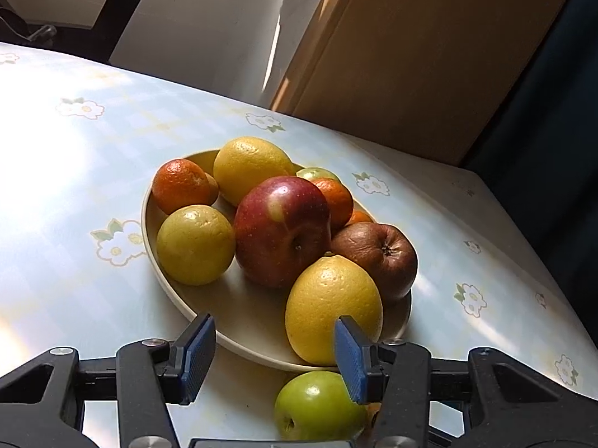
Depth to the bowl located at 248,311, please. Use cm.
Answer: Approximately 25.4 cm.
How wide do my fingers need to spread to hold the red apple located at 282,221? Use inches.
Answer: Approximately 2.2 in.
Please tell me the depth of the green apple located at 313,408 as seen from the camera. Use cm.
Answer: Approximately 18.2 cm.
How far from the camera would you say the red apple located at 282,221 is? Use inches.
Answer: Approximately 9.2 in.
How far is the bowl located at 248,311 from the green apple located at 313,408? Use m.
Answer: Approximately 0.086 m.
